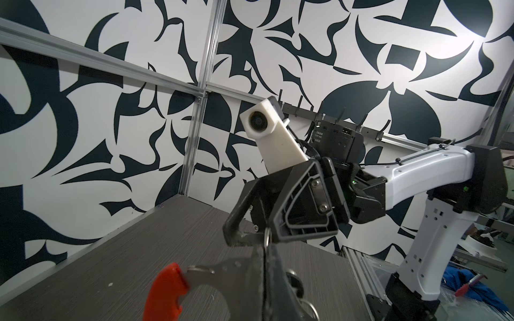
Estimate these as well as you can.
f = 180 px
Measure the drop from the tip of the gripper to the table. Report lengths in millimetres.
330 mm
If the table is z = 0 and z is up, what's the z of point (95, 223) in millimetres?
30 mm
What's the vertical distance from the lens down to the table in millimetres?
396 mm
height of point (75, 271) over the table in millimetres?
0 mm
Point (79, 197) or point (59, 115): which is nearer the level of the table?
point (79, 197)
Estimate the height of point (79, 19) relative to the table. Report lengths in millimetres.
461 mm
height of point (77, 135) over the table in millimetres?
254 mm
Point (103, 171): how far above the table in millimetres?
162 mm
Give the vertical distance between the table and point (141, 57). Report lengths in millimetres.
445 mm
